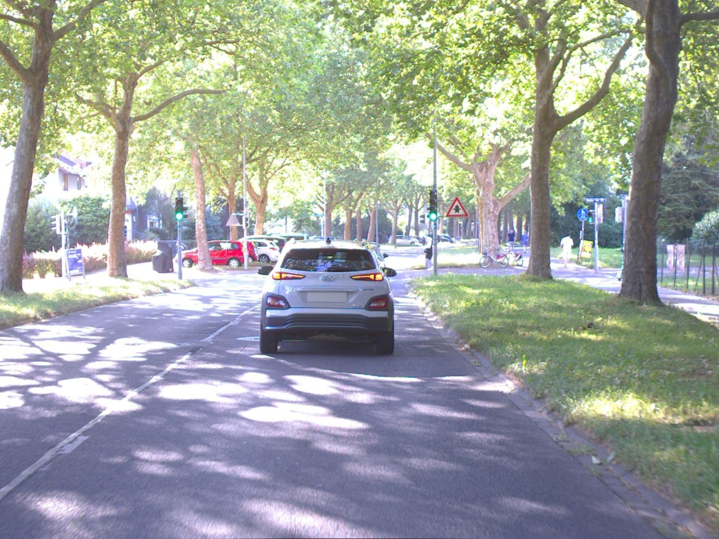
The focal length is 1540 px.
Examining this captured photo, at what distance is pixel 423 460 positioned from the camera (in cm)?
1088

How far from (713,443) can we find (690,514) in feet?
6.00

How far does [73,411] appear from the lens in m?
13.6

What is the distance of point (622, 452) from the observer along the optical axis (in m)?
10.9

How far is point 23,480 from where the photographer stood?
380 inches

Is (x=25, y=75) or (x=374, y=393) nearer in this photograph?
(x=374, y=393)

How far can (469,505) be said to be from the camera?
29.7 ft

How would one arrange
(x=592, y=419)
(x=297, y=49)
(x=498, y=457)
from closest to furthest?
(x=498, y=457), (x=592, y=419), (x=297, y=49)

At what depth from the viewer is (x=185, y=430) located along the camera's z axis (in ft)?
40.0

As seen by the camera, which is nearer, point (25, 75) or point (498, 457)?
point (498, 457)

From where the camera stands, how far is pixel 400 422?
1323 cm

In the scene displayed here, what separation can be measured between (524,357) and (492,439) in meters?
6.28

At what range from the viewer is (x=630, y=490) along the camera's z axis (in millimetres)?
9601

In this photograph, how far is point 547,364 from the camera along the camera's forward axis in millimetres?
17247

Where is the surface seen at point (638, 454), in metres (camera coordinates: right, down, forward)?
(1.88, 1.24, 10.42)

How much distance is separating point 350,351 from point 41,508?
1278cm

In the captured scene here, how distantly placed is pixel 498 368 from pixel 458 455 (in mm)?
7592

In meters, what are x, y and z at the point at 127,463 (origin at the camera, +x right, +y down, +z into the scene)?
(-1.56, 1.30, 10.37)

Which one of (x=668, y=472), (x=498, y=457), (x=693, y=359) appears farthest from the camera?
(x=693, y=359)

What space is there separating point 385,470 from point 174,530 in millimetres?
2395

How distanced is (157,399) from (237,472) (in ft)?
15.4

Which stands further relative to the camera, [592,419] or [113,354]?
[113,354]

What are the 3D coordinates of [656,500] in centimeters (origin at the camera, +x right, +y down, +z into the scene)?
(177, 137, 920)
